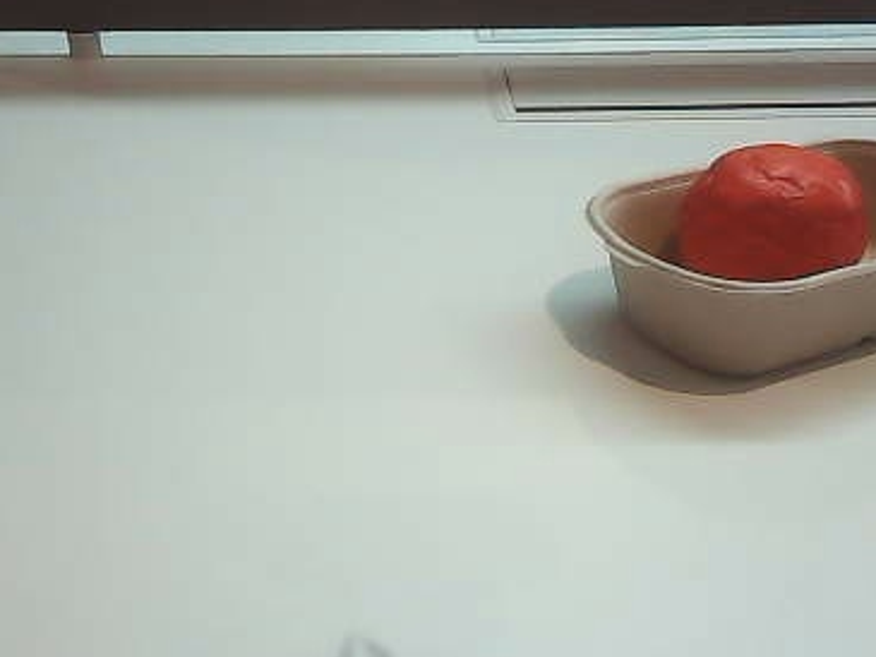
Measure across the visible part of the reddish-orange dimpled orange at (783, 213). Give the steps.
Actual span: about 7.3 cm
Endpoints: (678, 213), (867, 213)
Apparent span = 867 - 678 = 189 px
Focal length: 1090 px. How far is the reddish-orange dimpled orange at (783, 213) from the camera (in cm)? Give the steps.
Distance from the camera = focal length * actual span / apparent span = 1090 * 7.3 / 189 = 42.1 cm
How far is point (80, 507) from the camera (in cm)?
36.6
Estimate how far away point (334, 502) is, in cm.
36.6
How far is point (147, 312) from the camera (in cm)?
48.4
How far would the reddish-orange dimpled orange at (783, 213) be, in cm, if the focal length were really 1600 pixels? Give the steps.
Distance from the camera = focal length * actual span / apparent span = 1600 * 7.3 / 189 = 61.8 cm
